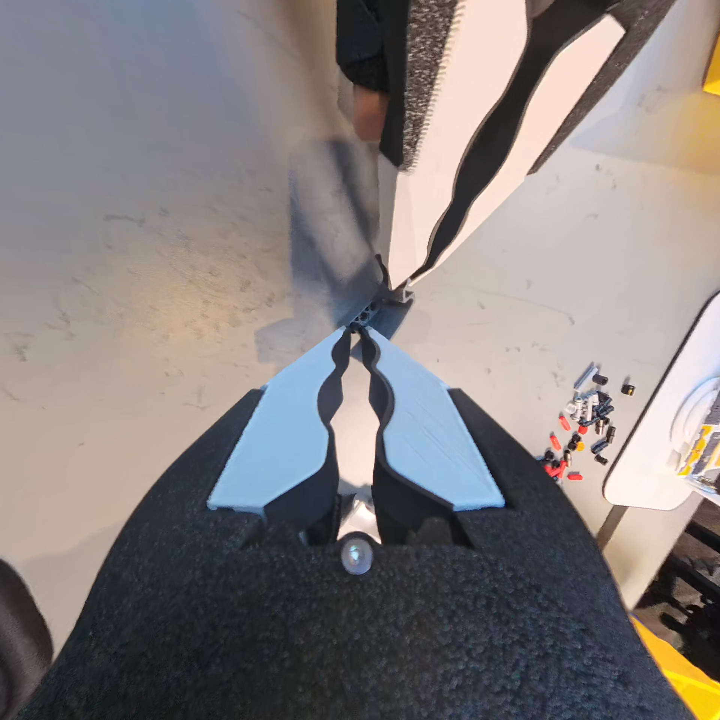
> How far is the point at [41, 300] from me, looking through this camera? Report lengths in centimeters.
12.6
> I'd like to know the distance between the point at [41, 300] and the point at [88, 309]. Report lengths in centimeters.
1.6
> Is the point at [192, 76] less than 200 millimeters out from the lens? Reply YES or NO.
YES
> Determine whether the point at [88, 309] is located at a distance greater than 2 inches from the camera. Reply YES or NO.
YES
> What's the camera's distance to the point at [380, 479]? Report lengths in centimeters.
7.5
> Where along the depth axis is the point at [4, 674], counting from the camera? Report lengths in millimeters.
149
